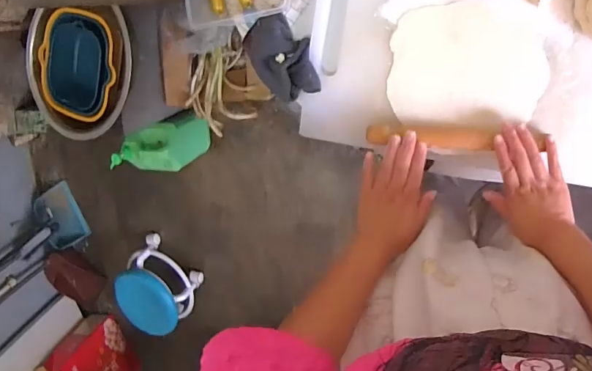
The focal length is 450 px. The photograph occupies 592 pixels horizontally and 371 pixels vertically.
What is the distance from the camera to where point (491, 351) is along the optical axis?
0.279 meters

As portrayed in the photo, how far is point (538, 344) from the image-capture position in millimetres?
287

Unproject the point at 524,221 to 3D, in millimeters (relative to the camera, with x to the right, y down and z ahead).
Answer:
(265, 48, 484)

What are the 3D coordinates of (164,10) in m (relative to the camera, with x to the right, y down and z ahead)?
(-0.368, -0.433, 1.094)

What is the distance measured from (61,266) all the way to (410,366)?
1.902m

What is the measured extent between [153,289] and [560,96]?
1332 millimetres

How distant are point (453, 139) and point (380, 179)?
0.107 meters

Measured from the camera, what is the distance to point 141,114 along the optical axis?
117.1 cm

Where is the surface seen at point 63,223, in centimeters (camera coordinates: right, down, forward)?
(-94.6, 17.1, 163.5)

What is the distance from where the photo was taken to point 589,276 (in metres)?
0.392

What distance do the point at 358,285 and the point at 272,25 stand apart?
13.42 inches

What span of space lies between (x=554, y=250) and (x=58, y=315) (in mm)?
1904

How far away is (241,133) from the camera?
1392 millimetres

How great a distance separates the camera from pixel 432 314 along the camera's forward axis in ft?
1.305

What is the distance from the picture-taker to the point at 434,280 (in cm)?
43.1

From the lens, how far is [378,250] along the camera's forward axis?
0.524 m

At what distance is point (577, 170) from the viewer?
0.509 metres
